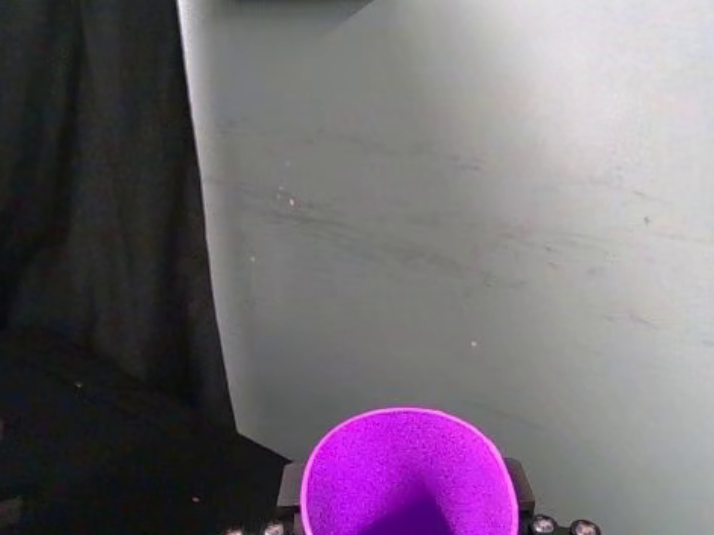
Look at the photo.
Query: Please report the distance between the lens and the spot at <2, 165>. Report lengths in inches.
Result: Approximately 32.3 in.
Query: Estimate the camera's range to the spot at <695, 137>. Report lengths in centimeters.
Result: Approximately 58.9 cm.
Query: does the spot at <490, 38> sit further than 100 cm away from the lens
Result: Nope.
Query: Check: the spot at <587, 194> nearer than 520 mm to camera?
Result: Nope.
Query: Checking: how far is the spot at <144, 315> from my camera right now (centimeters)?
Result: Approximately 98.5 cm.
